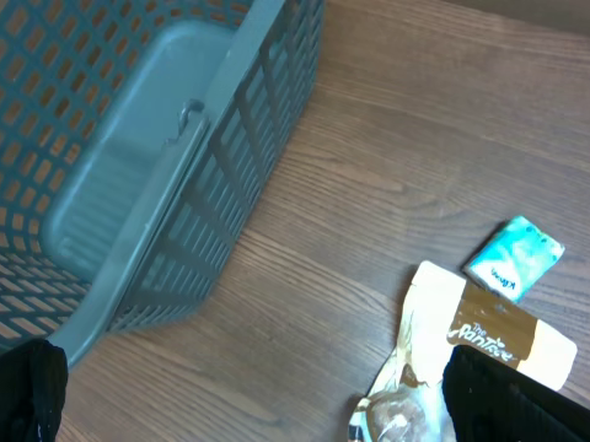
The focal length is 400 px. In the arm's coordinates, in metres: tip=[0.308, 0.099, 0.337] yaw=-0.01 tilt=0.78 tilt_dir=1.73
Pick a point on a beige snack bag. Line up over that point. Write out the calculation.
Beige snack bag: at (455, 314)
Spot straight below the gripper: (303, 352)
Error right in the image ≈ 0.140 m
Error up in the image ≈ 0.033 m
Image right, in the arm's axes = (cos(yaw), sin(yaw)) = (cos(-0.01), sin(-0.01)) = (1.000, -0.010)
Image up, in the arm's axes = (-sin(yaw), cos(yaw)) = (0.010, 1.000)
Move = error right * image right + error up * image up = 0.140 * (1.000, -0.010) + 0.033 * (0.010, 1.000) = (0.140, 0.032) m
Target = tip + move = (0.308, 0.099) + (0.140, 0.032) = (0.448, 0.131) m
Distance to move = sqrt(0.140^2 + 0.032^2) = 0.144 m
Lined up before the move (within 0.02 m)? 0.144 >= 0.02, so no
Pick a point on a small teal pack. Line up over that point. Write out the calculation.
Small teal pack: at (521, 252)
Spot straight below the gripper: (303, 352)
Error right in the image ≈ 0.211 m
Error up in the image ≈ 0.092 m
Image right, in the arm's axes = (cos(yaw), sin(yaw)) = (cos(-0.01), sin(-0.01)) = (1.000, -0.010)
Image up, in the arm's axes = (-sin(yaw), cos(yaw)) = (0.010, 1.000)
Move = error right * image right + error up * image up = 0.211 * (1.000, -0.010) + 0.092 * (0.010, 1.000) = (0.212, 0.090) m
Target = tip + move = (0.308, 0.099) + (0.212, 0.090) = (0.520, 0.189) m
Distance to move = sqrt(0.212^2 + 0.090^2) = 0.230 m
Lined up before the move (within 0.02 m)? 0.230 >= 0.02, so no
